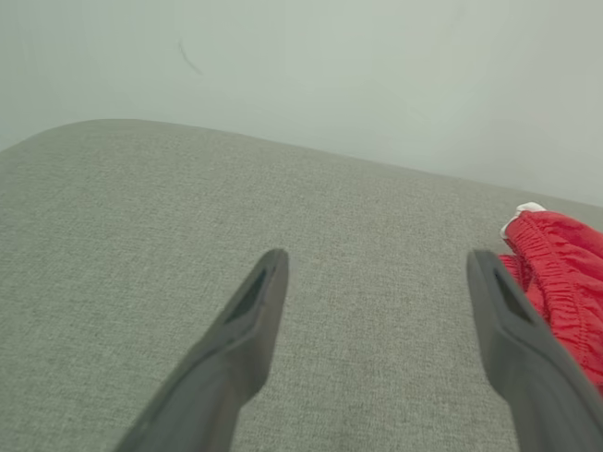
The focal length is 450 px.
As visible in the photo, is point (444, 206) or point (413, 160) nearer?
point (444, 206)

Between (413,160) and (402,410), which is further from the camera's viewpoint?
(413,160)

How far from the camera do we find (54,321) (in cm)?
23.5

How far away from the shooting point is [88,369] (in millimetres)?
213

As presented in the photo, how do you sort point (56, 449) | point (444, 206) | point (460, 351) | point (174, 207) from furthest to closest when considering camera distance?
point (444, 206)
point (174, 207)
point (460, 351)
point (56, 449)

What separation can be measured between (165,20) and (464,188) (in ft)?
1.30

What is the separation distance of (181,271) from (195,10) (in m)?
0.39

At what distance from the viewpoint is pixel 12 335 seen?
22.8 cm

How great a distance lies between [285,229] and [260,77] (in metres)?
0.32

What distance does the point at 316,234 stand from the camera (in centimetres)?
30.0

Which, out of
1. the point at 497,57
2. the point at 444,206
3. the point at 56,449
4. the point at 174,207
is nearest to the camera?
the point at 56,449

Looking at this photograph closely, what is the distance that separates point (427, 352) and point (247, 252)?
0.398ft

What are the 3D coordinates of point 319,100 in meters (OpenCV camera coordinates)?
(0.023, -0.156, 0.559)

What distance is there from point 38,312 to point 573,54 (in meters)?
0.55

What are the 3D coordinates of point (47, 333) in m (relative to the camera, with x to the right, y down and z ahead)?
(-0.117, 0.050, 0.228)

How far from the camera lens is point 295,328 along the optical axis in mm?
233

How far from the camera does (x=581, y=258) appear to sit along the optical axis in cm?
22.0

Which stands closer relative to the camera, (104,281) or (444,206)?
(104,281)

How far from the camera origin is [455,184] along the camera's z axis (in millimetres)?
401

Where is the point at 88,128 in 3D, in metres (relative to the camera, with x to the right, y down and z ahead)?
(-0.190, -0.088, 0.434)

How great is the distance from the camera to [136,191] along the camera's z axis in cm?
33.2

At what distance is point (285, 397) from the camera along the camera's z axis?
0.20 meters

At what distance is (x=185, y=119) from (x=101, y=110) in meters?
0.11
